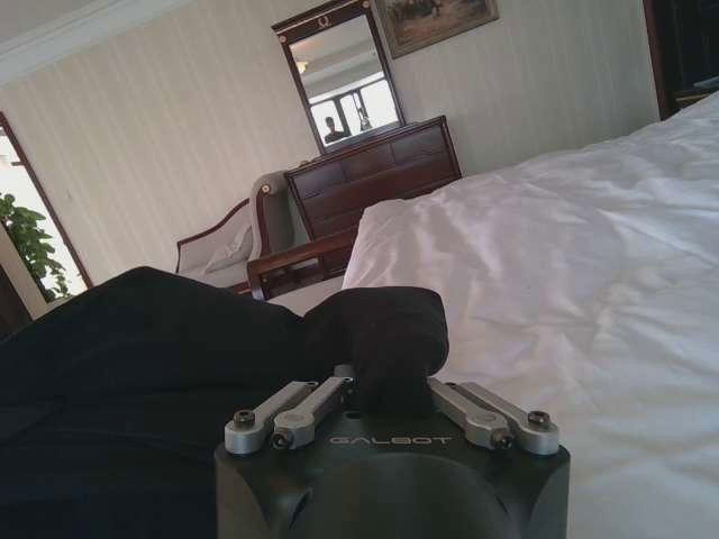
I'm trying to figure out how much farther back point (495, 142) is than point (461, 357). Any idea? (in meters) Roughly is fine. 2.9 m
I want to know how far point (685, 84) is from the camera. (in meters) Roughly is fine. 3.0 m
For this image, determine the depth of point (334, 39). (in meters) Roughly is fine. 3.2 m
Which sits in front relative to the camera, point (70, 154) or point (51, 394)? point (51, 394)
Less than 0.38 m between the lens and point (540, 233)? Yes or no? no
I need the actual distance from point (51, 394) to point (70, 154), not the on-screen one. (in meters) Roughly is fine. 4.1 m
